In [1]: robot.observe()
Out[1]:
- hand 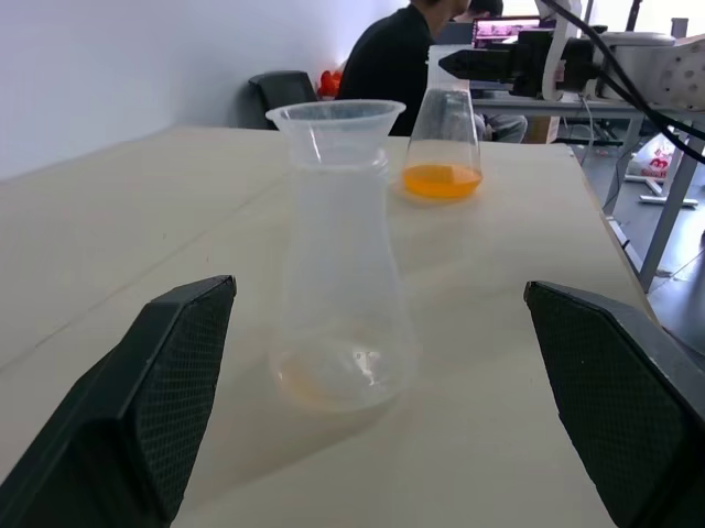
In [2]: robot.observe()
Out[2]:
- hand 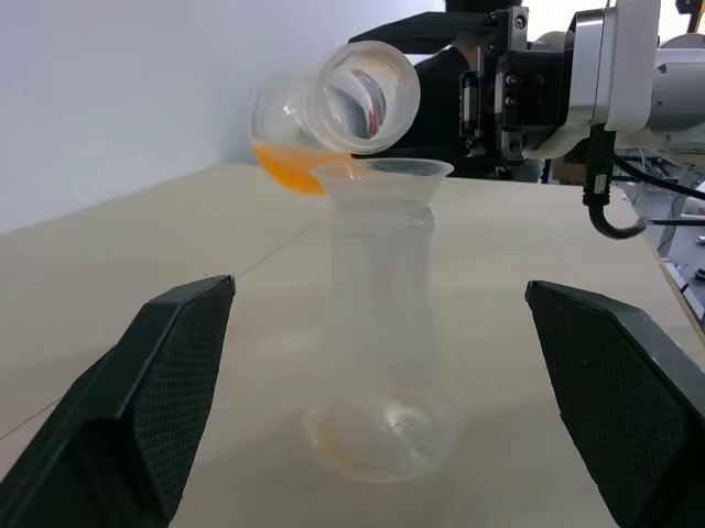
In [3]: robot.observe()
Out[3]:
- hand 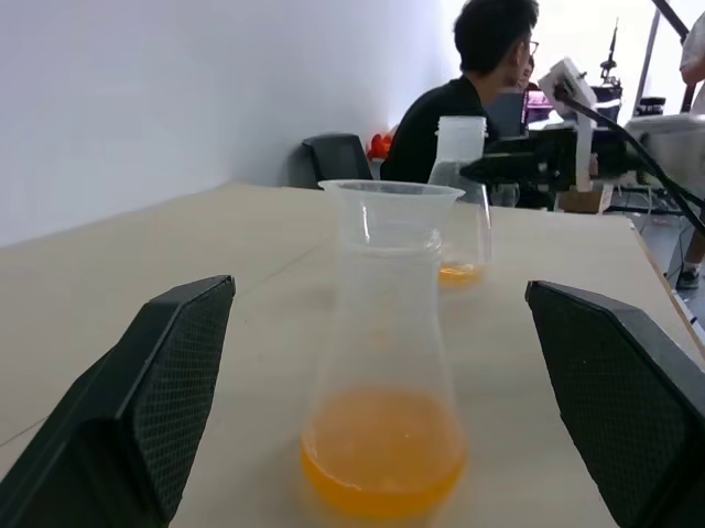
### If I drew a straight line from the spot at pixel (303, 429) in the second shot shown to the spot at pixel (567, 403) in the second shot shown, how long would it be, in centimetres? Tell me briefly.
Just about 17.2 cm.

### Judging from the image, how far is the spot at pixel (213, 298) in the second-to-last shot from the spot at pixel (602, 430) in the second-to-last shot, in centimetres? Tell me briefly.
7.4 cm

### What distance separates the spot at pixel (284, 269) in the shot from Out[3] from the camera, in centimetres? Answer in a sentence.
The depth is 48.9 cm.

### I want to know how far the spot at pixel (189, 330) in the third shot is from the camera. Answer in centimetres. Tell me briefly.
Roughly 7.4 cm.

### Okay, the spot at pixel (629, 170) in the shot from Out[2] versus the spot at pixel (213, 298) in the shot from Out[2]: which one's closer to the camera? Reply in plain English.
The spot at pixel (213, 298) in the shot from Out[2], by the look of it.

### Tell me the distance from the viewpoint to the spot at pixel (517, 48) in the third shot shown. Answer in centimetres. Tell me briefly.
99.5 cm from the camera.

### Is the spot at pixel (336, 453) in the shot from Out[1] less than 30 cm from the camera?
yes

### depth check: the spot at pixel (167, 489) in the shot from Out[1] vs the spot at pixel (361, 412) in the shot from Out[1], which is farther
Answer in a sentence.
The spot at pixel (361, 412) in the shot from Out[1], it's more distant.

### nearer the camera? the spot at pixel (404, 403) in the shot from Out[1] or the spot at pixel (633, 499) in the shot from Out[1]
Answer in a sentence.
The spot at pixel (633, 499) in the shot from Out[1] is closest.

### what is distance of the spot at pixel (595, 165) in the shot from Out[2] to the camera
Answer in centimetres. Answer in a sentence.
The depth is 19.2 cm.

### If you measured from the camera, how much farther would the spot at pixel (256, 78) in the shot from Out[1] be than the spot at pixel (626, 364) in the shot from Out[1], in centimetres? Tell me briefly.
Roughly 98.3 cm.

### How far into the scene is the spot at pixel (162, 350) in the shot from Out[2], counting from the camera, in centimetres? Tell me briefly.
About 6.5 cm from the camera.

